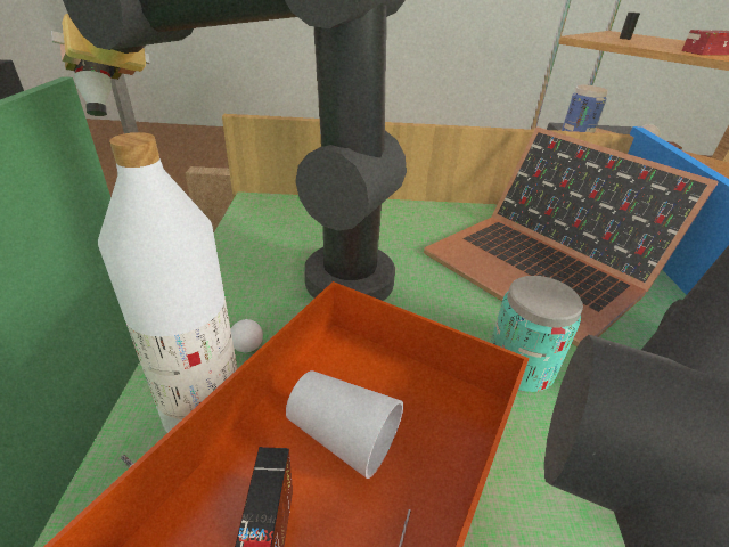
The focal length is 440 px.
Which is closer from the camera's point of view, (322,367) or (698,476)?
(698,476)

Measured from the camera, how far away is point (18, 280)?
0.731 metres

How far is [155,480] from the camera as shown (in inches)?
15.26

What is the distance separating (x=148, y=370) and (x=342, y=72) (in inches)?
14.70

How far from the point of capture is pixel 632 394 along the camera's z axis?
0.213m

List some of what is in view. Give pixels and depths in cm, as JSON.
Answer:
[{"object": "laptop", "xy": [580, 226], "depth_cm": 78.1}, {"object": "jar", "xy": [538, 326], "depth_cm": 48.2}, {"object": "cup", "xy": [345, 419], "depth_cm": 41.1}, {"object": "bottle", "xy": [165, 280], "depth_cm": 34.4}]

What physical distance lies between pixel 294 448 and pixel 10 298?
0.586m

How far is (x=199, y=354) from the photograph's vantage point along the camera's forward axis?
40.0cm

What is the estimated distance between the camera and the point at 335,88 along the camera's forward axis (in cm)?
50.3

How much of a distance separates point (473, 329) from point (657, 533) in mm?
432

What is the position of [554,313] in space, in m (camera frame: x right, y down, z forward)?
(0.207, 0.044, 0.476)

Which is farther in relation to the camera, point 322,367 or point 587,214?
point 587,214

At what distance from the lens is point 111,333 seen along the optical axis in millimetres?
1018

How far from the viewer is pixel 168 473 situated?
1.312 ft

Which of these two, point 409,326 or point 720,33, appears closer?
point 409,326

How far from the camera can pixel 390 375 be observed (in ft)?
1.800

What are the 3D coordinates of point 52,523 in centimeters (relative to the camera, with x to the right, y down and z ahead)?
(-28.1, 22.5, 39.2)

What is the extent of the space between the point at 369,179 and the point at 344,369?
24.0cm
